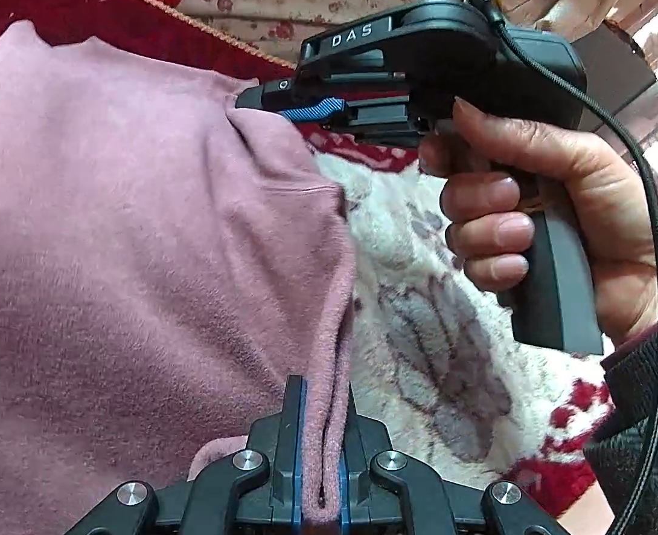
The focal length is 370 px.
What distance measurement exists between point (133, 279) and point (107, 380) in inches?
1.42

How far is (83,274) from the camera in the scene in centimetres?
10.5

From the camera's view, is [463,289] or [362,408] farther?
[463,289]

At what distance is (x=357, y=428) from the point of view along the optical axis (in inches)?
3.70

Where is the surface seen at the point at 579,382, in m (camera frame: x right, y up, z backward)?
(0.246, -0.105, -0.289)

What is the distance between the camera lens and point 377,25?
124 millimetres

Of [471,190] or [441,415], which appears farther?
[441,415]

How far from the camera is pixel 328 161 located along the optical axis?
331 mm

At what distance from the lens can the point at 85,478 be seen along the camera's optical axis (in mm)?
88

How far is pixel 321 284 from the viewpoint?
0.467 ft

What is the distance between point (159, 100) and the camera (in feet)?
0.595

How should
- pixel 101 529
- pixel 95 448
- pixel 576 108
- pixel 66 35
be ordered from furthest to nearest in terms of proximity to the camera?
pixel 66 35 > pixel 576 108 > pixel 95 448 > pixel 101 529

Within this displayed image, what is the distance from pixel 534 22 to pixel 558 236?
71.4 cm

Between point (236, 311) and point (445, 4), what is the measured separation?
14.0 centimetres

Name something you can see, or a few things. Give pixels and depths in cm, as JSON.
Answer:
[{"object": "small pink fleece garment", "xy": [79, 245], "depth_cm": 11.0}]

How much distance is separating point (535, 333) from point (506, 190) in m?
0.058

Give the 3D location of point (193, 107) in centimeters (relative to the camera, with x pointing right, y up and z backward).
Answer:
(-7.6, 9.4, -19.0)

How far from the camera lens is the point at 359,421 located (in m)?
0.098
